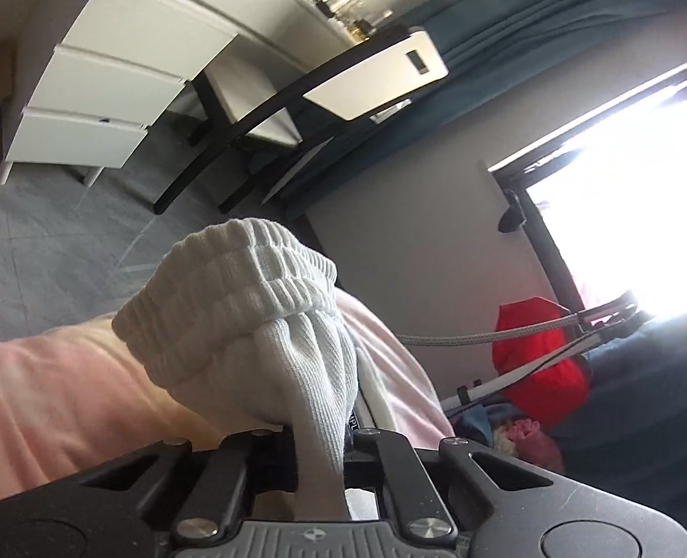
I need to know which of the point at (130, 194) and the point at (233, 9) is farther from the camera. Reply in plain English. Looks like the point at (130, 194).
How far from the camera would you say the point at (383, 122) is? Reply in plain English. Close to 155 cm.
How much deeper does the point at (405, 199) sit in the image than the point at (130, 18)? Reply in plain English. 108 cm more distance.
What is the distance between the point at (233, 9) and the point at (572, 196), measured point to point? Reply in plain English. About 146 cm.
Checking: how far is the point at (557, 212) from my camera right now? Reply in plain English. It's roughly 151 cm from the lens.
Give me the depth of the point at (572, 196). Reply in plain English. Estimated at 148 cm.
